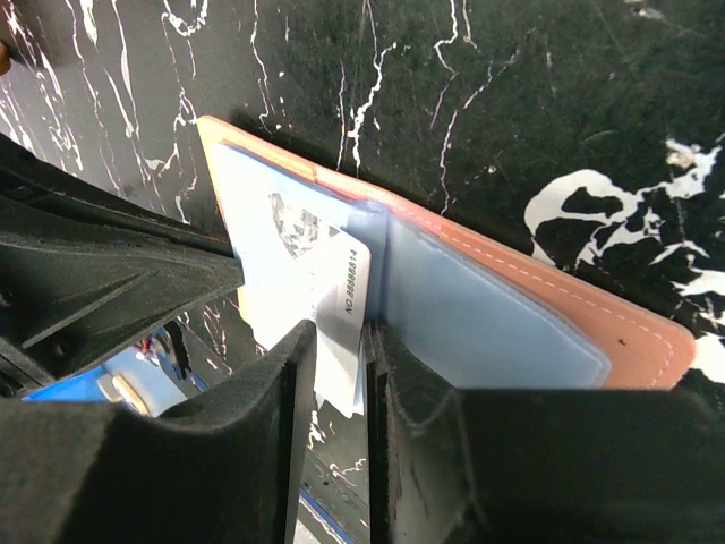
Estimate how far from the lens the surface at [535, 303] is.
9.9 cm
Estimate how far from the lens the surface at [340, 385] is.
16.8 cm
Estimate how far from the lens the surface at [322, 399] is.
21.2 cm
